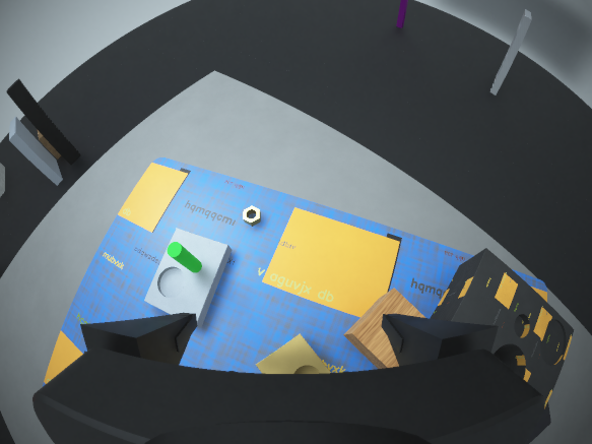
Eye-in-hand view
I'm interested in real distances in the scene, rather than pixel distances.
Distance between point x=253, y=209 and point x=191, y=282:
11 centimeters
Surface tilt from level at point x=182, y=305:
0 degrees
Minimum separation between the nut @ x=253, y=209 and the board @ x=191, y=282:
4 centimeters
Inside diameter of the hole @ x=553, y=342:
5 centimeters
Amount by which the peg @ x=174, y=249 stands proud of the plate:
5 centimeters
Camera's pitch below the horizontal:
64 degrees
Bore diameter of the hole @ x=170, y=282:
4 centimeters
